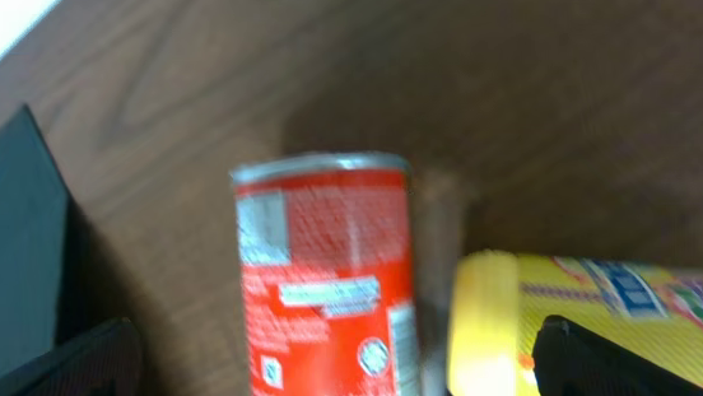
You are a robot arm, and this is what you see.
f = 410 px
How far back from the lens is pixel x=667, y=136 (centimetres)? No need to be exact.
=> 17 cm
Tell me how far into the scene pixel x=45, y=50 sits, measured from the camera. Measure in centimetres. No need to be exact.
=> 27 cm
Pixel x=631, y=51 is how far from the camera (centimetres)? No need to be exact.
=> 17 cm
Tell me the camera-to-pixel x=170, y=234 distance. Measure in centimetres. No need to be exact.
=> 23 cm
